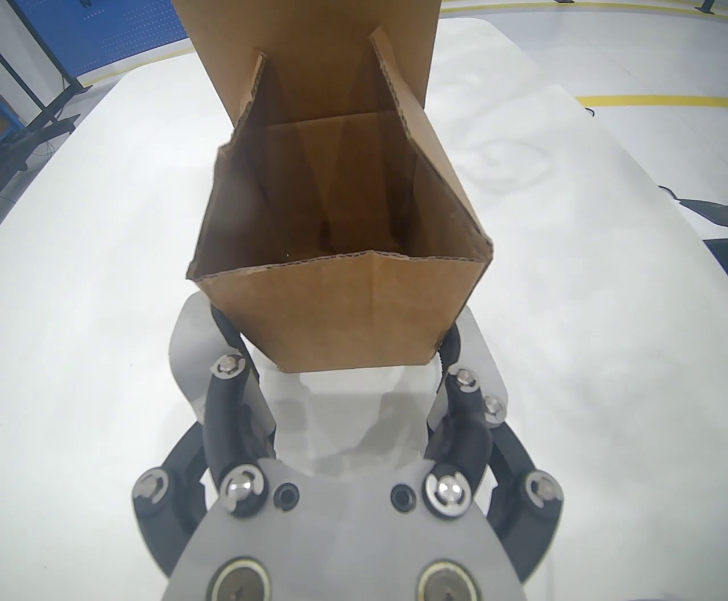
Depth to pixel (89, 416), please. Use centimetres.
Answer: It's 14.1 centimetres away.
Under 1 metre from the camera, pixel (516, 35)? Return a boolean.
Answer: false
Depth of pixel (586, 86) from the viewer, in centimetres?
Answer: It's about 132.4 centimetres away.
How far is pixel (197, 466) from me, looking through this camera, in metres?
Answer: Estimated at 0.074 metres.
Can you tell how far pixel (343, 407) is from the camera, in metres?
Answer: That's 0.133 metres.
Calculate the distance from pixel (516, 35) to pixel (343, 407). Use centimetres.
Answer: roughly 275.6 centimetres
